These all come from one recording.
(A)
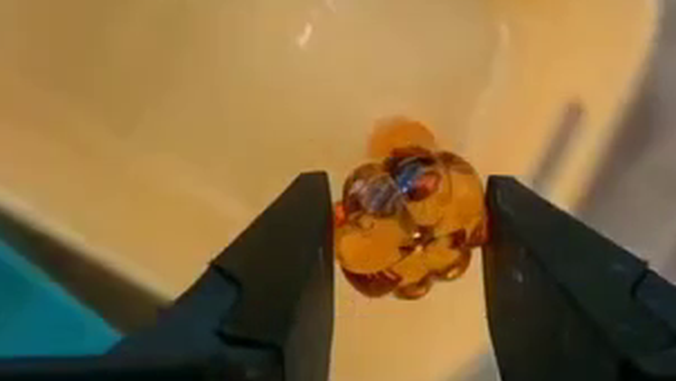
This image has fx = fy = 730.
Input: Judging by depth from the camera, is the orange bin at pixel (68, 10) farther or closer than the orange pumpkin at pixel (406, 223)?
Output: farther
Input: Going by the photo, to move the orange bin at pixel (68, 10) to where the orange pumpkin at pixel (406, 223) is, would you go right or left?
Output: right
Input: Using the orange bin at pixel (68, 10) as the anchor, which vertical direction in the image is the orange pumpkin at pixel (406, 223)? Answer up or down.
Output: down
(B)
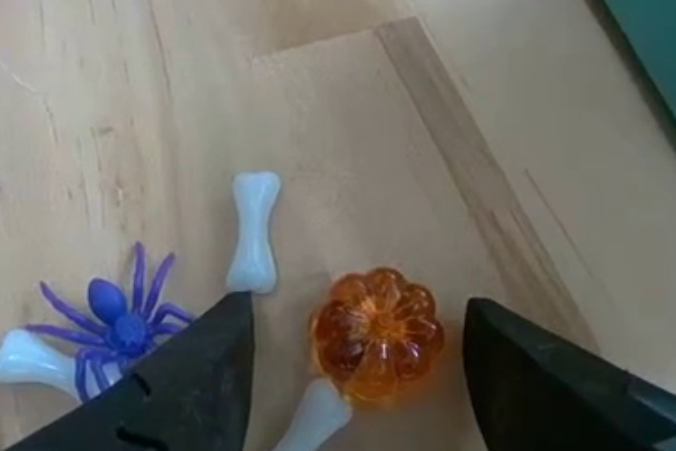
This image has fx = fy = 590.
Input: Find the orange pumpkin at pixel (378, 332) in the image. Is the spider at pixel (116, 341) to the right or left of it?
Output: left
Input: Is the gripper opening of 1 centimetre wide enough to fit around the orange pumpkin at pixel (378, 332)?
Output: no
